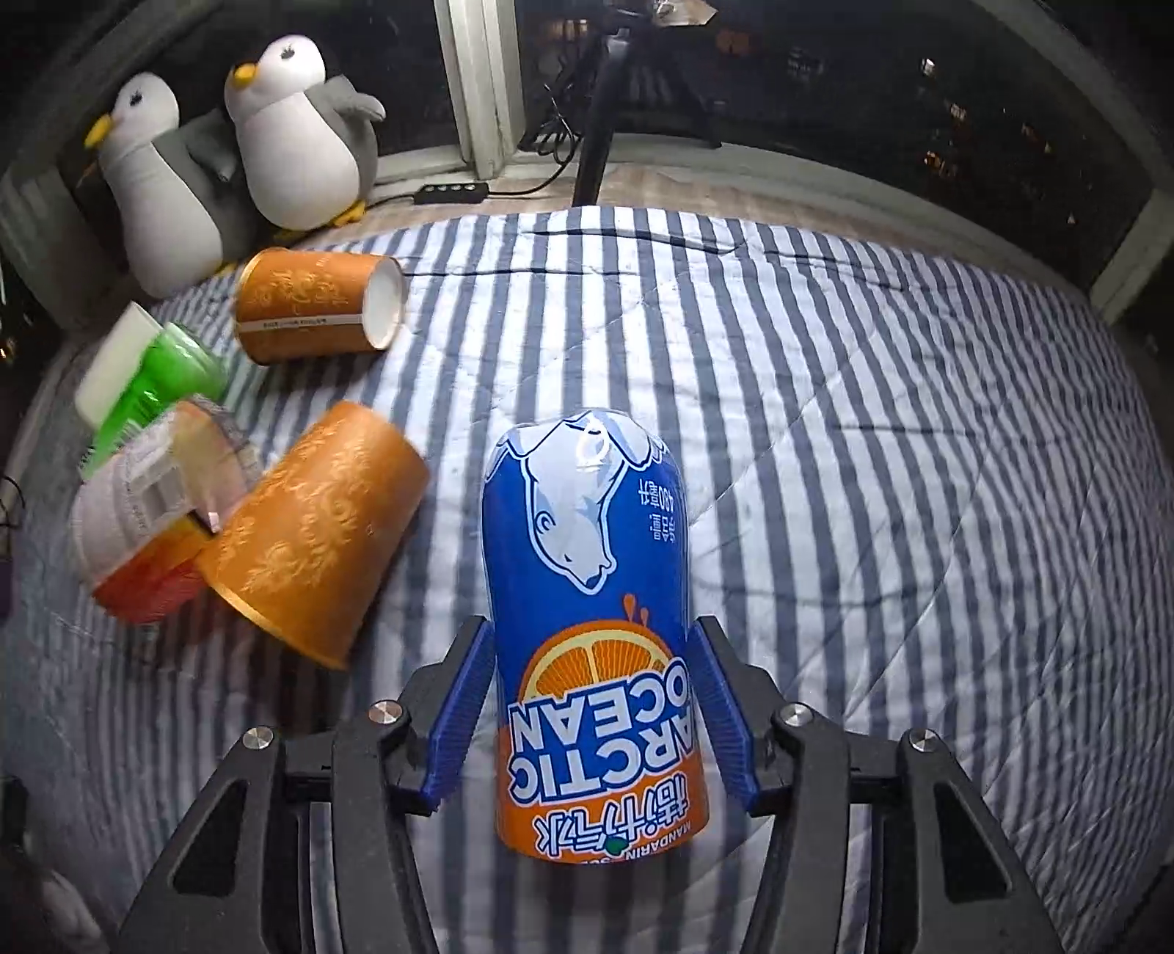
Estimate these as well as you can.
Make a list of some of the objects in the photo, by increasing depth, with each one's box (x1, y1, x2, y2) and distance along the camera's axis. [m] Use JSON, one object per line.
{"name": "orange paper cup", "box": [197, 402, 429, 669], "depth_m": 0.125}
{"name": "orange paper cup", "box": [236, 249, 407, 365], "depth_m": 0.180}
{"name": "black power strip", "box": [412, 181, 489, 205], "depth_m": 0.306}

